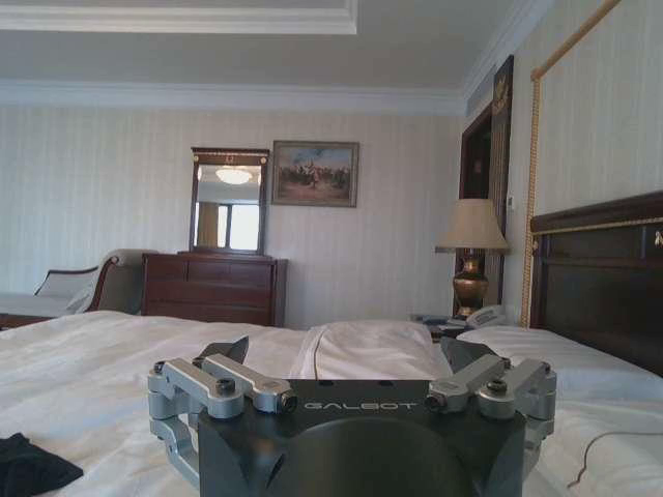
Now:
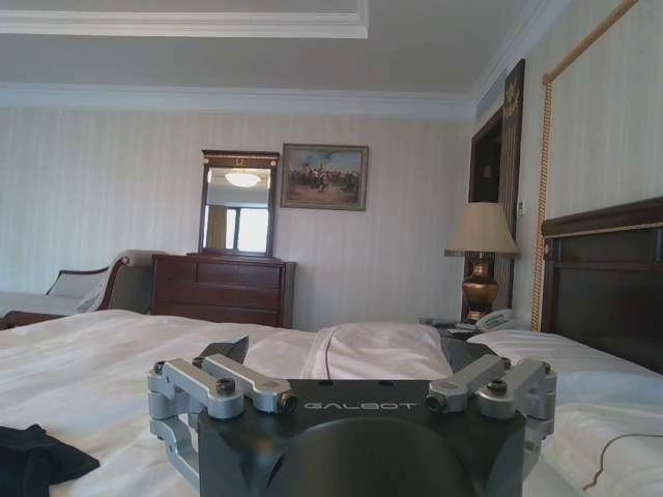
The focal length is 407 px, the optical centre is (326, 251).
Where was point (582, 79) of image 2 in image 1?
[570, 75]
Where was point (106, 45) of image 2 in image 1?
[91, 41]
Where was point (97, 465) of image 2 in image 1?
[81, 474]
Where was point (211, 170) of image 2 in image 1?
[201, 167]
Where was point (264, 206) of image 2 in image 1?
[255, 203]
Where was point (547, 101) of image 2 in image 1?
[535, 98]
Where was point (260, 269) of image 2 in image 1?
[251, 267]
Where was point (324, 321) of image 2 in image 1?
[316, 319]
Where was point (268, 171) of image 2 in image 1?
[259, 168]
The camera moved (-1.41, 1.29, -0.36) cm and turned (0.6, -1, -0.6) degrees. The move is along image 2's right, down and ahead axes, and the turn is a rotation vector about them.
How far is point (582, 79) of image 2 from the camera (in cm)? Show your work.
In image 1: (570, 75)
Lens distortion: small
Corrected for the turn = (570, 75) rotated by (-0.6, 1, 0.6) degrees = (580, 81)
Shift in x = 580 - 582 = -2 px, too small to triangulate
Depth ~ 177.0 cm
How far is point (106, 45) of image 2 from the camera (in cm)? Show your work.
In image 1: (91, 41)
Lens distortion: small
Corrected for the turn = (91, 41) rotated by (-0.6, 1, 0.6) degrees = (104, 46)
Shift in x = 104 - 106 = -2 px, too small to triangulate
Depth ~ 305.9 cm
